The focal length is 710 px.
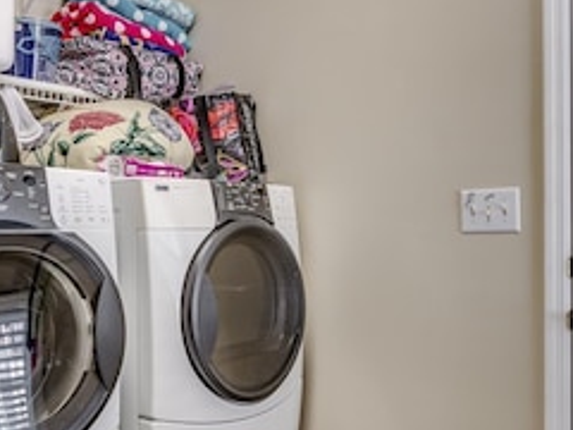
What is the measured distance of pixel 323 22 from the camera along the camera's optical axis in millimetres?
2343

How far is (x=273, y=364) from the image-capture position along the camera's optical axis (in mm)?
2146

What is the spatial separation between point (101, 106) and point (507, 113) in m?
1.15

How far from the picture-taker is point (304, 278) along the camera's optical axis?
2386mm

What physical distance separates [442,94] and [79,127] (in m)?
1.04

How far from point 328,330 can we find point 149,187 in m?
0.82

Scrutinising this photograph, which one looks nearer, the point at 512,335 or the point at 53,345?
the point at 53,345

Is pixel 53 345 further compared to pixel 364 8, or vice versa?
pixel 364 8

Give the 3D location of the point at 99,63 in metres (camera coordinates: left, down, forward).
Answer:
(0.63, -0.51, 2.38)

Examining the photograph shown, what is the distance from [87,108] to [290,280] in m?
0.80

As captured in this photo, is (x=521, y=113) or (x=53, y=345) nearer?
(x=53, y=345)

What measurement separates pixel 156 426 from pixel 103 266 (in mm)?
454

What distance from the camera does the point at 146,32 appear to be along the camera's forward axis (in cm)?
247

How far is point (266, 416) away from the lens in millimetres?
2111

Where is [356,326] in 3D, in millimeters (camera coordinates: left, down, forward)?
(-224, 351, 2268)

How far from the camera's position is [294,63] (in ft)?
7.92

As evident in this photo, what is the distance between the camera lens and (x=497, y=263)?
1.99 metres

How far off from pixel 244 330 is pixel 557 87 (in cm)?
111

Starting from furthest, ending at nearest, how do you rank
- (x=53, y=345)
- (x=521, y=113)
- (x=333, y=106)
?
(x=333, y=106)
(x=521, y=113)
(x=53, y=345)

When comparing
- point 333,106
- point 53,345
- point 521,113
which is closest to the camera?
point 53,345

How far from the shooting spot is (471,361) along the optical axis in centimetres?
203

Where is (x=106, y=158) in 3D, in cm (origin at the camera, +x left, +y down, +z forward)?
(49, -15, 193)

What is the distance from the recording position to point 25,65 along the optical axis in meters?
2.25
